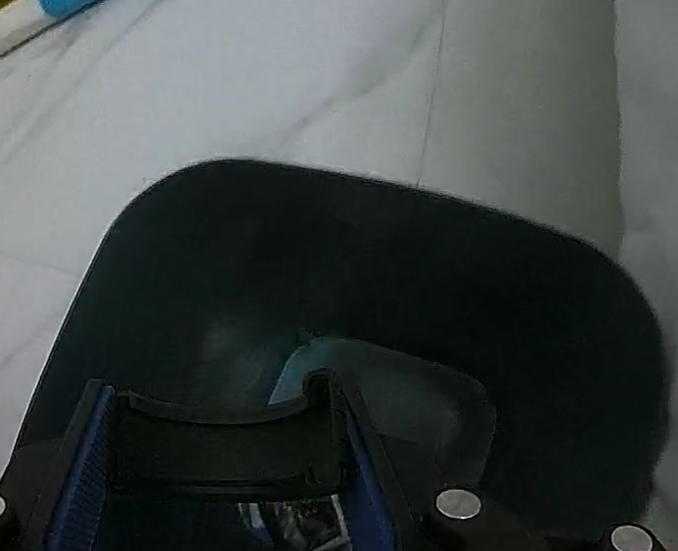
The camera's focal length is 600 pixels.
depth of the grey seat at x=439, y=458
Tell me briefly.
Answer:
The camera can't see the grey seat from here.
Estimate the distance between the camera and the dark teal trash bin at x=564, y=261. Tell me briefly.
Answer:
About 0.207 meters from the camera.
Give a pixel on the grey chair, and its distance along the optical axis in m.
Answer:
I don't see any grey chair in this image.
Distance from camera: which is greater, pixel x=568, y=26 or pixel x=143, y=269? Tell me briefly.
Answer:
The farther one is pixel x=568, y=26.
